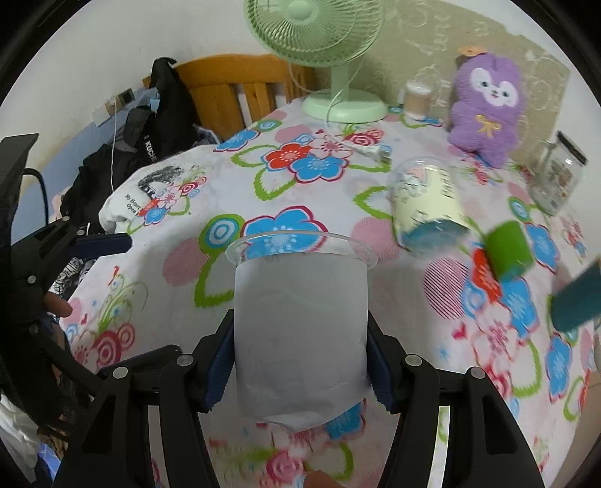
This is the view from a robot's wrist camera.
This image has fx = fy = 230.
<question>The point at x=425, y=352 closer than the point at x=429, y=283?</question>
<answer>Yep.</answer>
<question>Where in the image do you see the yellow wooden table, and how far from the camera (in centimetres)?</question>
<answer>I don't see the yellow wooden table anywhere in the frame.</answer>
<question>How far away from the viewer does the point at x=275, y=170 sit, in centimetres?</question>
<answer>It's about 29.1 cm away.</answer>
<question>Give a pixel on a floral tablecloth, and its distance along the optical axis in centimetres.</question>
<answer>x=188, y=210, 26.9 cm</answer>
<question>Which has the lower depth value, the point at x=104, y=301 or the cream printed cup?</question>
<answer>Closer: the cream printed cup</answer>
